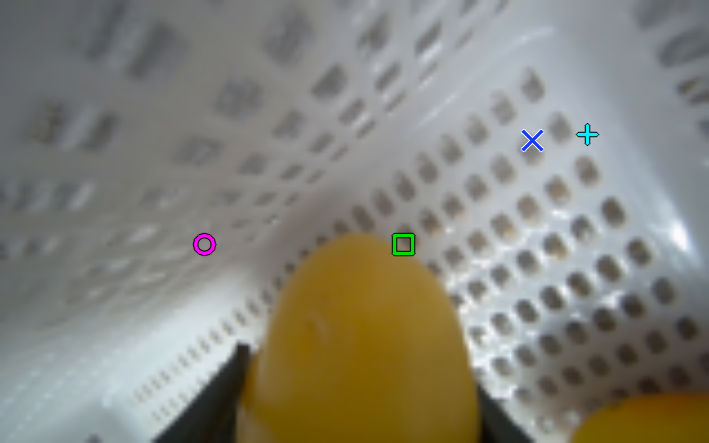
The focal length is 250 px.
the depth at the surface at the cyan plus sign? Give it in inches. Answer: around 3 inches
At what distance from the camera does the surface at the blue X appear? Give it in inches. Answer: around 3 inches
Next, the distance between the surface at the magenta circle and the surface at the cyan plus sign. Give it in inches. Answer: around 5 inches
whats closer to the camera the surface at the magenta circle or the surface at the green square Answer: the surface at the magenta circle
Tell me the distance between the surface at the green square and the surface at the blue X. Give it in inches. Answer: around 2 inches
